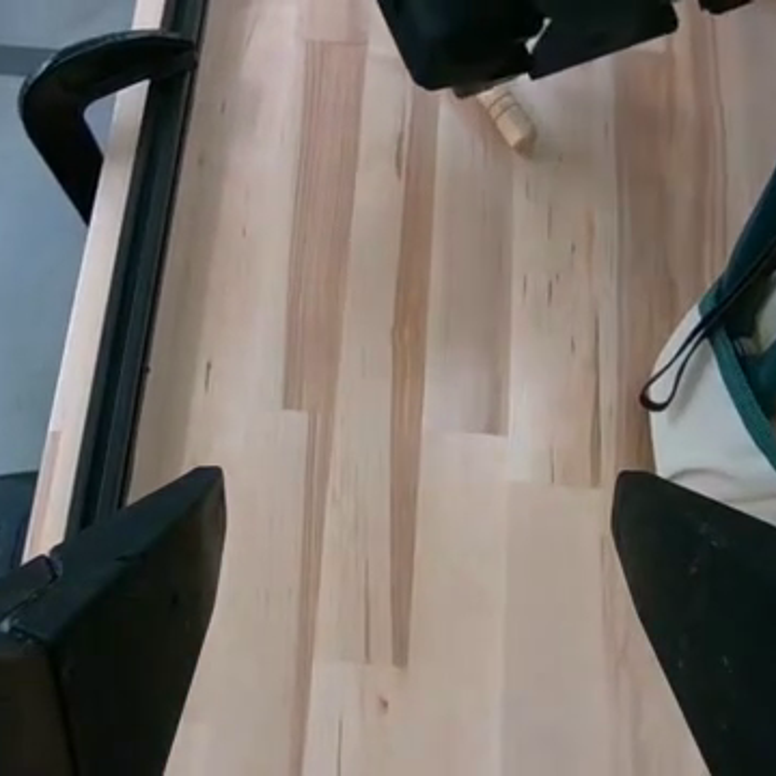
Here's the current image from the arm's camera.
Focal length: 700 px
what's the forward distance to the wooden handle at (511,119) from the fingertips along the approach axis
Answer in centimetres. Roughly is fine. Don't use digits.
thirty-two centimetres
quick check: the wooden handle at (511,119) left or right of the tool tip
right
